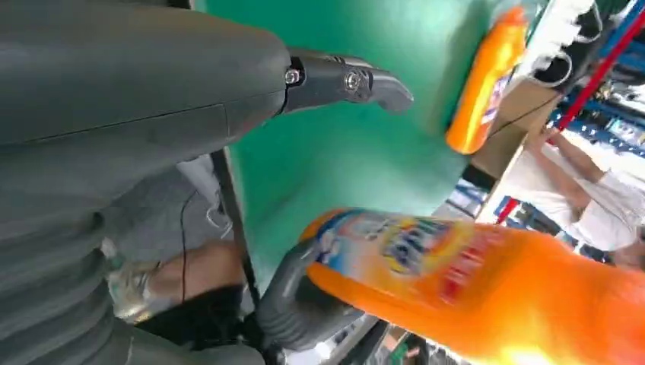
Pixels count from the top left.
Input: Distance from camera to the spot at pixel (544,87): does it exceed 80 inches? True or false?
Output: False.
